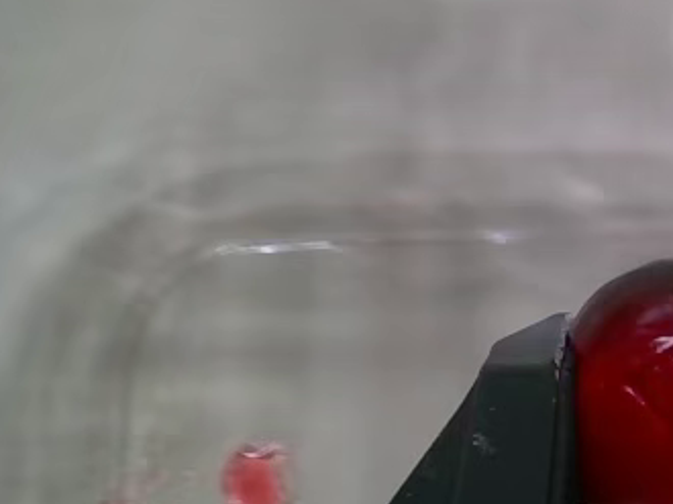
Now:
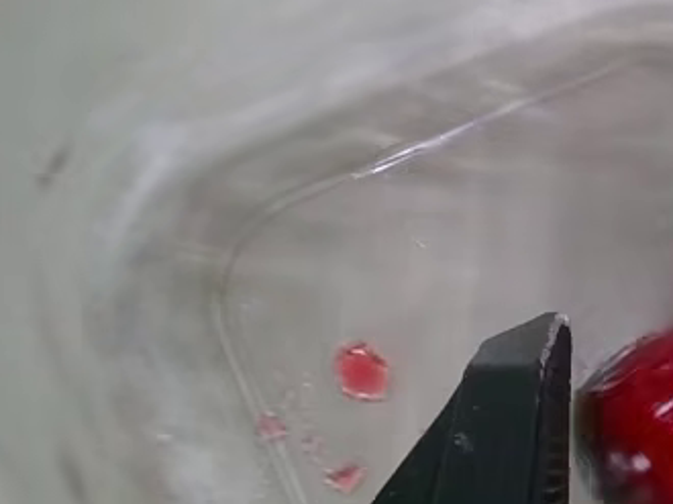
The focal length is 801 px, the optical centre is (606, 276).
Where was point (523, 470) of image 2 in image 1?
on the gripper
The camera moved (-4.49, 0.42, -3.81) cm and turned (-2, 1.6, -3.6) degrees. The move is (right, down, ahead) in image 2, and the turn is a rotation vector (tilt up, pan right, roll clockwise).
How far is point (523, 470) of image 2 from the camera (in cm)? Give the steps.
Same point in image 1: it moves with the camera, so can't triangulate
Depth by eye: about 6.7 cm
